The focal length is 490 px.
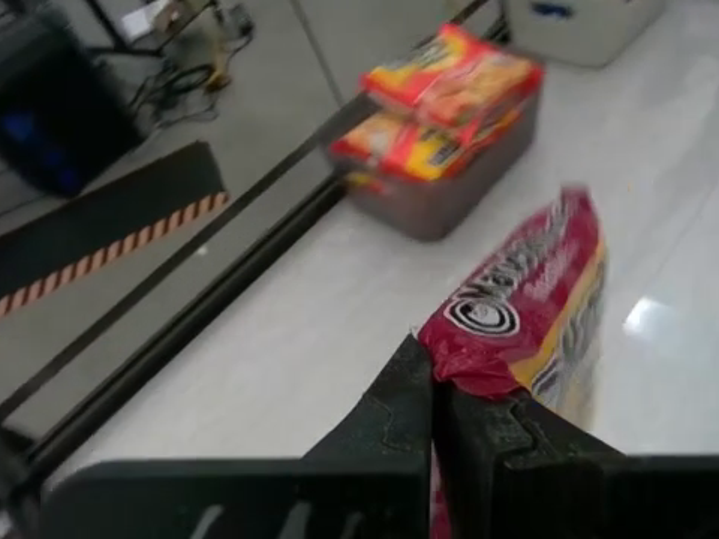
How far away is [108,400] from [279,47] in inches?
94.35

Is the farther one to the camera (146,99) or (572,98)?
(146,99)

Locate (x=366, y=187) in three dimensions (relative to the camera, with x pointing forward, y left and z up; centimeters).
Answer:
(44.2, -0.7, 7.4)

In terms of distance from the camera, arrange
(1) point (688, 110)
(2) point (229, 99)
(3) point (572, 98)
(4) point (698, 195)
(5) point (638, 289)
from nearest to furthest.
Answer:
(5) point (638, 289) → (4) point (698, 195) → (1) point (688, 110) → (3) point (572, 98) → (2) point (229, 99)

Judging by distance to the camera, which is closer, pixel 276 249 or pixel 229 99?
pixel 276 249

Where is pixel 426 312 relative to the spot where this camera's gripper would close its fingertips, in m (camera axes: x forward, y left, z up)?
(0.287, -0.038, -0.015)

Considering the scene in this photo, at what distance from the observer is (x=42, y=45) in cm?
185.1

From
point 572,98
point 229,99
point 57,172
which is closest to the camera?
point 572,98

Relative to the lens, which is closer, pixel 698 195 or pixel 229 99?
pixel 698 195

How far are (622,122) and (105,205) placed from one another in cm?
202.9

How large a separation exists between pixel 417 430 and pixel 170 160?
224.5 cm

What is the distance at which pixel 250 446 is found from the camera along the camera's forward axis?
364 mm

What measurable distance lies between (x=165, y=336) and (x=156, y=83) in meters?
2.372

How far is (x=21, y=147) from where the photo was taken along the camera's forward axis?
193.4 centimetres

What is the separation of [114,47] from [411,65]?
2698 mm

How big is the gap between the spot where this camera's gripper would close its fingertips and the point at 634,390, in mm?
273

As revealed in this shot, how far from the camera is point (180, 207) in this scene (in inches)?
74.68

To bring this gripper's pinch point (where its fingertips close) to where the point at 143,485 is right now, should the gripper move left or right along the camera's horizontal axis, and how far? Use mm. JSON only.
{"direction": "left", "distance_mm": 33}

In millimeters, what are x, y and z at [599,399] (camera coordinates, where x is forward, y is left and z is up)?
(317, -163, -88)

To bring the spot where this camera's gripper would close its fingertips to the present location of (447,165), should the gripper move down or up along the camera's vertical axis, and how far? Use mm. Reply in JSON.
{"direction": "up", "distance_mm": 103}

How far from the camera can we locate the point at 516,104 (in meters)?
0.419

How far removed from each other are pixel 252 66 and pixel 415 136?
224.9 centimetres

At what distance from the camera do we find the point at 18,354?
1665 mm

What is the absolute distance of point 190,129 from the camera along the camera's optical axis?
2.205 metres

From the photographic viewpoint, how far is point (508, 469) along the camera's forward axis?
0.055 m

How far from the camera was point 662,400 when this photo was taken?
1.001 ft

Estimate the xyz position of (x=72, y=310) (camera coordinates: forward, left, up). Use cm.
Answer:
(171.8, 97.9, -14.2)
